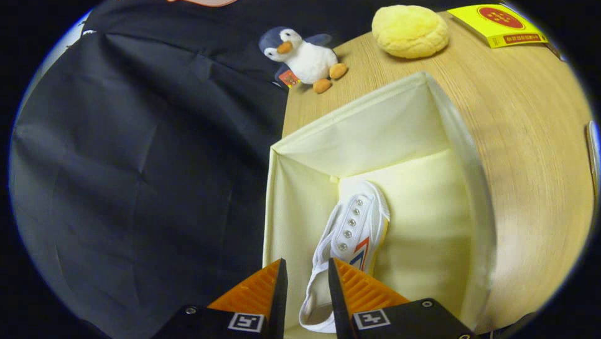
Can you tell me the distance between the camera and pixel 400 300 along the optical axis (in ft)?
0.237

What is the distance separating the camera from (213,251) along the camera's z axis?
2.263 feet

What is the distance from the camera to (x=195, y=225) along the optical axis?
2.193 ft

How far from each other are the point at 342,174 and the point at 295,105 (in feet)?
1.193

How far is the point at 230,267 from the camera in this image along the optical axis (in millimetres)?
715

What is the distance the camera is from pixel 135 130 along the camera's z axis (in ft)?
1.814

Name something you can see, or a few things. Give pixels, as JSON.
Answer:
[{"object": "red round emblem", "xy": [497, 23]}, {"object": "light wood-grain tabletop", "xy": [534, 151]}]

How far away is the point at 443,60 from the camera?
0.853 ft

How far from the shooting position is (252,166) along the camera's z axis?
3.005 ft

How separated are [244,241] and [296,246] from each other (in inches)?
26.38

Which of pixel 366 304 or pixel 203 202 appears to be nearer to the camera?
pixel 366 304

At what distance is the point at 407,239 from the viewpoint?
226mm

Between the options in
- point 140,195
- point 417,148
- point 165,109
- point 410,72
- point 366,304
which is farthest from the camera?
point 165,109

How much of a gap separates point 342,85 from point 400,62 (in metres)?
0.156

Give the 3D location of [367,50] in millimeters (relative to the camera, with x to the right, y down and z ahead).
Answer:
(164, -342, 409)

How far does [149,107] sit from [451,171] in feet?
2.984

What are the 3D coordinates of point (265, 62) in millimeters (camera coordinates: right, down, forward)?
(-150, -524, 748)

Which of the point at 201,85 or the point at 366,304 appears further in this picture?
the point at 201,85
